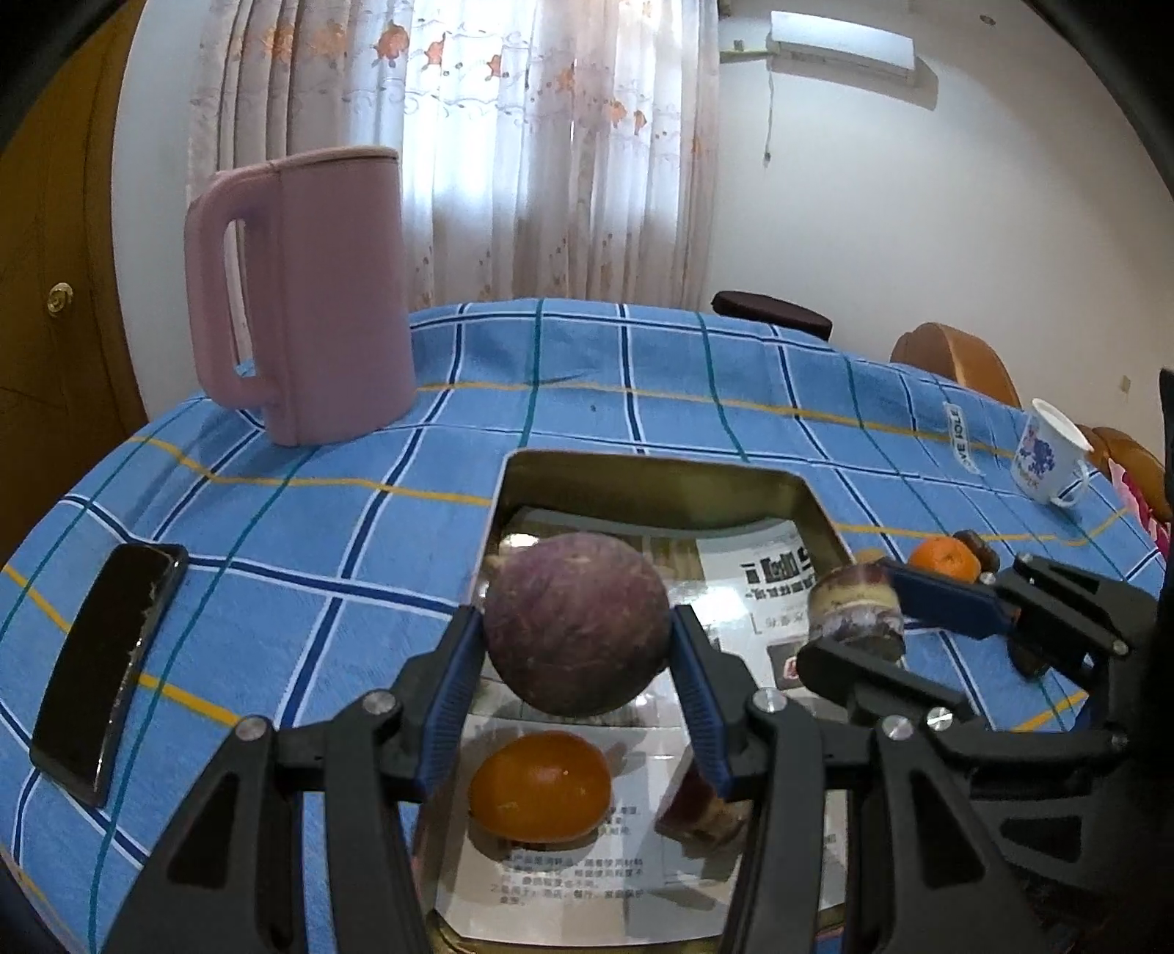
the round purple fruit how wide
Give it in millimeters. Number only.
46
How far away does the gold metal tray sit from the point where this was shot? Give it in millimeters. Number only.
217
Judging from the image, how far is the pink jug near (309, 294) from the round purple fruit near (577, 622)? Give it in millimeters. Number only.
278
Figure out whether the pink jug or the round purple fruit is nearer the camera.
round purple fruit
